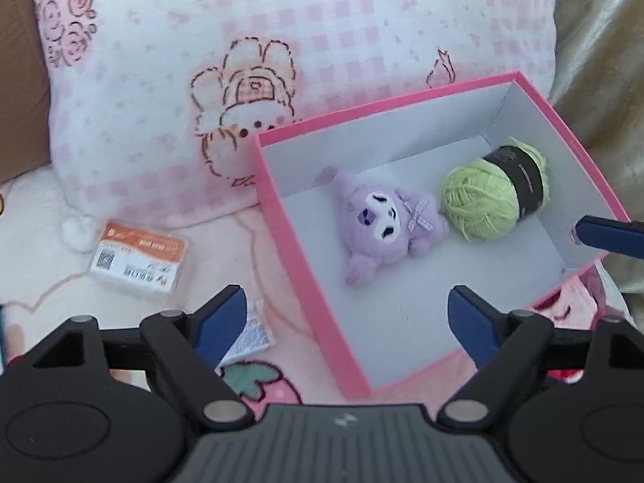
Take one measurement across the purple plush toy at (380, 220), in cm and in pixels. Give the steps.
Real span ≈ 9.4 cm
Opposite edges: (339, 227), (438, 212)
Span in the image = √((438 - 339)² + (227 - 212)²) = 100 px
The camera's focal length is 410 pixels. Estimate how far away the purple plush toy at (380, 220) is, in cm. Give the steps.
Distance = focal length × real span / span in the image = 410 × 9.4 / 100 = 38.5 cm
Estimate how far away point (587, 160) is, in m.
0.34
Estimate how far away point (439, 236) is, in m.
0.38
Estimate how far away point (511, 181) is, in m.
0.36
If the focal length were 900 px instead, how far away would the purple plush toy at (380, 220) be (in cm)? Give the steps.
Distance = focal length × real span / span in the image = 900 × 9.4 / 100 = 84.6 cm
